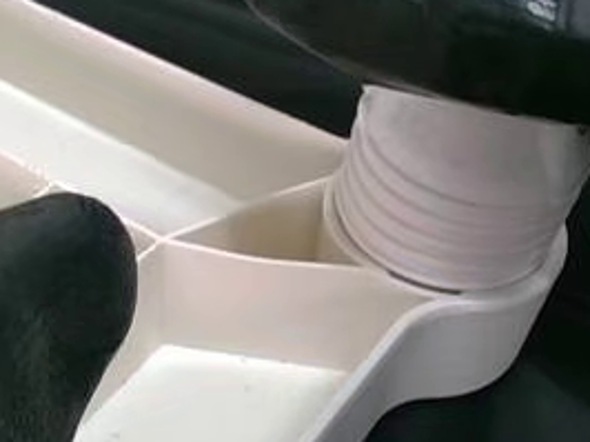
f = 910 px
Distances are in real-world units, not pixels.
Distance from the point at column 5, row 92 to the point at column 76, row 221? -> approximately 177 mm
Measure how far the point at column 544, row 183 and the point at column 76, row 325 are from each other. -> approximately 109 mm
Is the point at column 513, row 329 at a shallower depth than the point at column 544, row 183? True or false? -> false
I'd like to know which is nearer the camera: the point at column 418, row 27 or the point at column 96, row 174. -> the point at column 418, row 27
What depth does the camera see the point at column 5, row 92 at? -> approximately 253 mm
